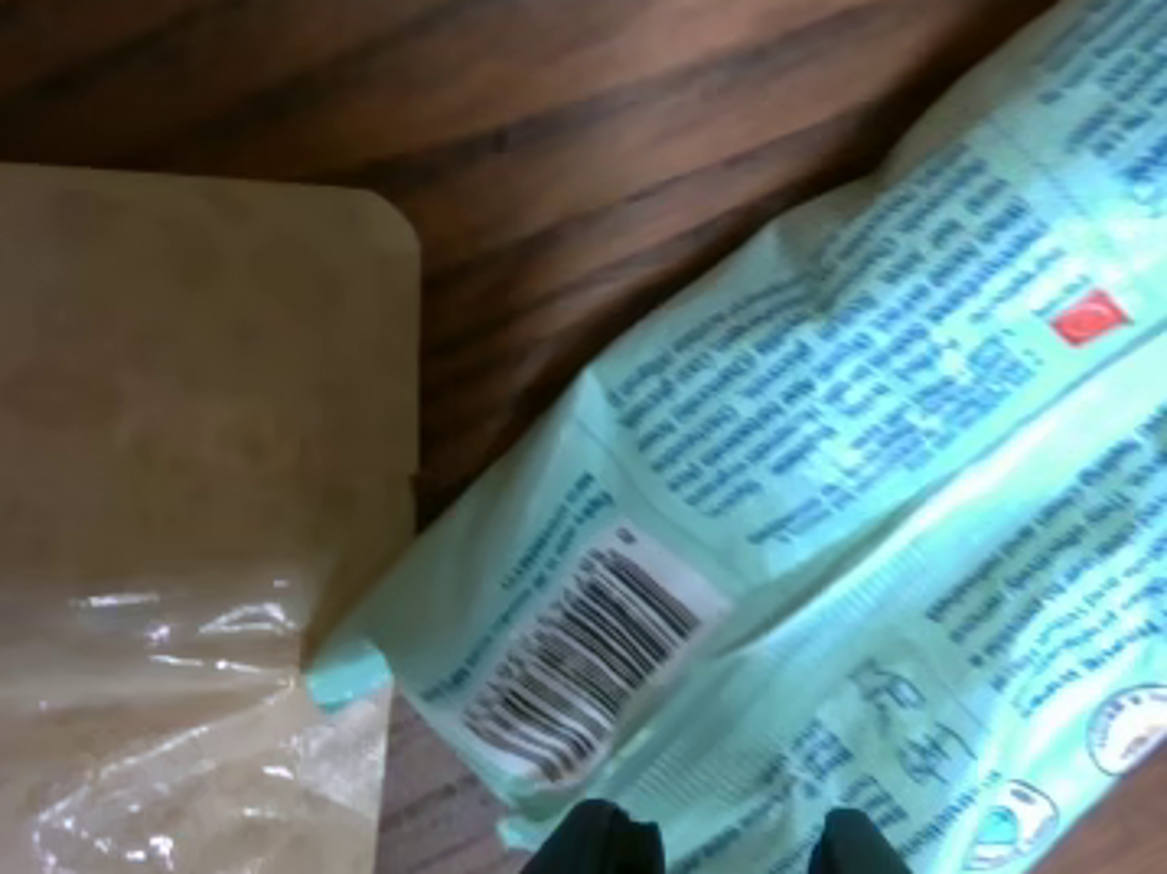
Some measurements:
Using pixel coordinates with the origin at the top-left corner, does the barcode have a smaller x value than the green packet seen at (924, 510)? yes
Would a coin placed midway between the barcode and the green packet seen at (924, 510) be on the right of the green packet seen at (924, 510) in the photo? no
